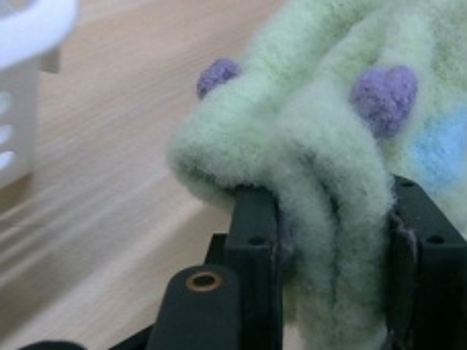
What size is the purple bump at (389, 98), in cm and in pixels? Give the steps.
Real size: about 1.2 cm
Edges: (369, 71), (405, 120)
Size in pixels = sqrt((405 - 369)^2 + (120 - 71)^2) = 61 px
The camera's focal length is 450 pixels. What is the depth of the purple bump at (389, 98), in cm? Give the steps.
Distance from the camera = focal length * real size / size in pixels = 450 * 1.2 / 61 = 8.9 cm
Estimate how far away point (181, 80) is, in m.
0.210
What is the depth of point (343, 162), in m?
0.080
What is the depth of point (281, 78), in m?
0.101
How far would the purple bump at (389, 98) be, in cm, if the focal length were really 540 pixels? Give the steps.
Distance from the camera = focal length * real size / size in pixels = 540 * 1.2 / 61 = 10.6 cm
